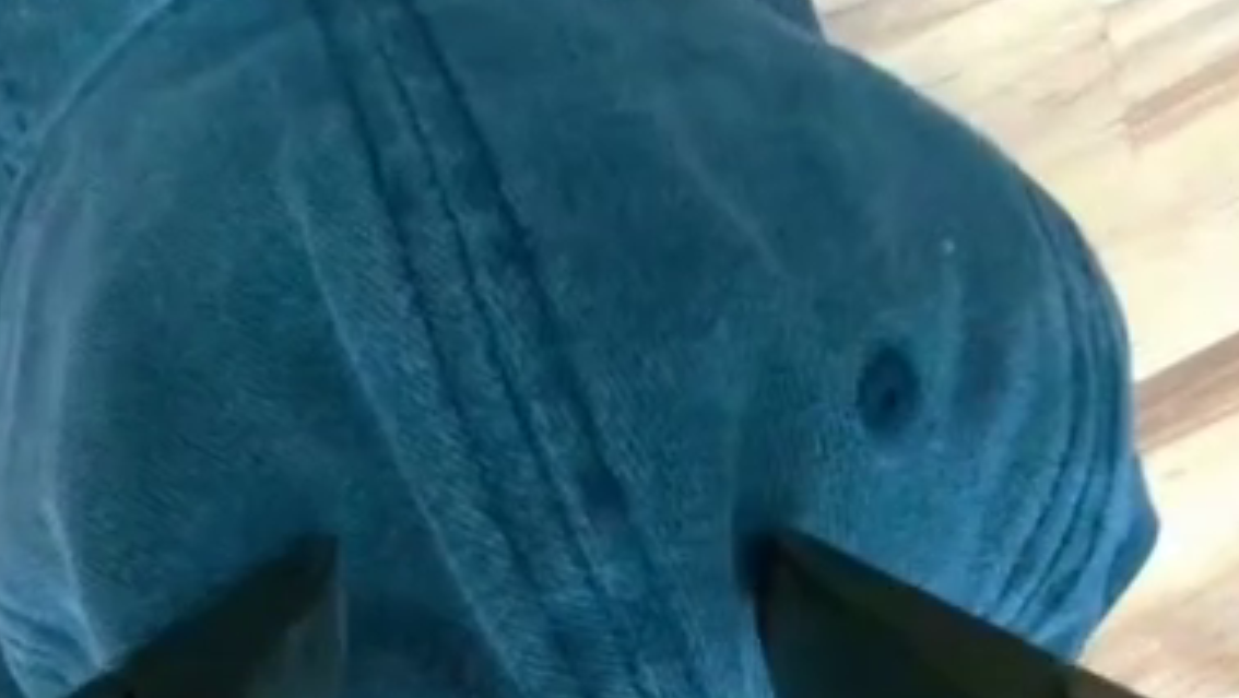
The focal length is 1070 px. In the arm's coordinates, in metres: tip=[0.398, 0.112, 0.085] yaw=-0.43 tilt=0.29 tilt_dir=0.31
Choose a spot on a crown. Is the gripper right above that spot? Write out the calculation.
Crown: pixel (535, 581)
Spot straight below the gripper: (570, 576)
Error right in the picture ≈ -0.006 m
Error up in the picture ≈ 0.004 m
Picture right, in the arm's axes = (cos(yaw), sin(yaw)) = (cos(-0.43), sin(-0.43)) = (0.909, -0.417)
Picture up, in the arm's axes = (-sin(yaw), cos(yaw)) = (0.417, 0.909)
Move = error right × picture right + error up × picture up = -0.006 × (0.909, -0.417) + 0.004 × (0.417, 0.909) = (-0.004, 0.006) m
New position = tip + move = (0.398, 0.112) + (-0.004, 0.006) = (0.394, 0.118) m
Distance to move = √((-0.004)² + 0.006²) = 0.007 m
Lined up (within 0.02 m)? 0.007 < 0.02, so yes
